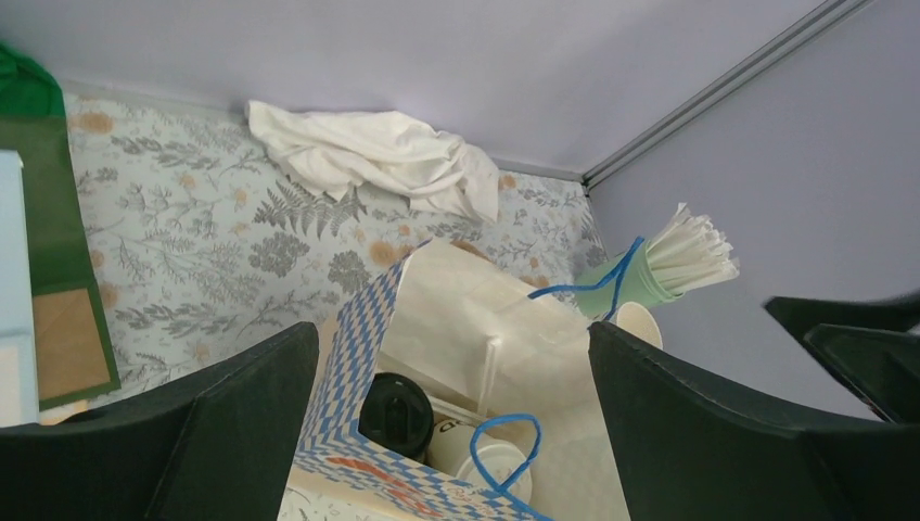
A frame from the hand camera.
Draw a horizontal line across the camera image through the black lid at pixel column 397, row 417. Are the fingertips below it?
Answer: No
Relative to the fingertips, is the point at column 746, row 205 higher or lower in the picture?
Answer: Higher
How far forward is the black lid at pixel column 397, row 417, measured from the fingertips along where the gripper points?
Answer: 8.8 cm
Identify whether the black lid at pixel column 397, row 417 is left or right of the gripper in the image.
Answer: Left
